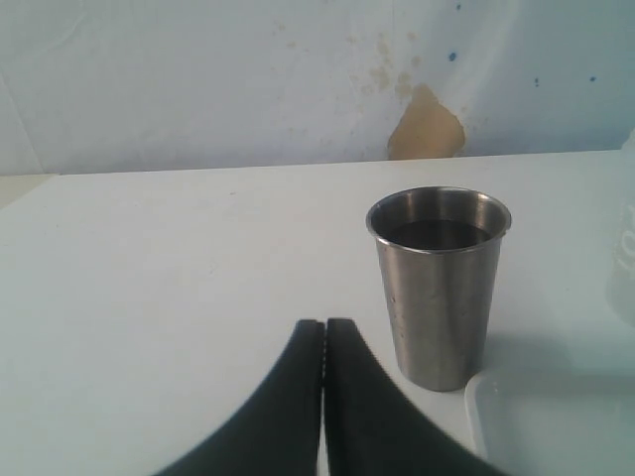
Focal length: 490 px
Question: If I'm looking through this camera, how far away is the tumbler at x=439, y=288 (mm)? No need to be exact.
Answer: ~293 mm

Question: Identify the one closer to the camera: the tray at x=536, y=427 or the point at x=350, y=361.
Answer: the point at x=350, y=361

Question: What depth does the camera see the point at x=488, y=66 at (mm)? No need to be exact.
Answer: ~690 mm

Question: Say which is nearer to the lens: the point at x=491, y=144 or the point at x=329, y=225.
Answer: the point at x=329, y=225

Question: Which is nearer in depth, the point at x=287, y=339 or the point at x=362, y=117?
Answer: the point at x=287, y=339

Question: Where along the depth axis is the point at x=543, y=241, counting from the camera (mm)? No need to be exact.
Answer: ~500 mm

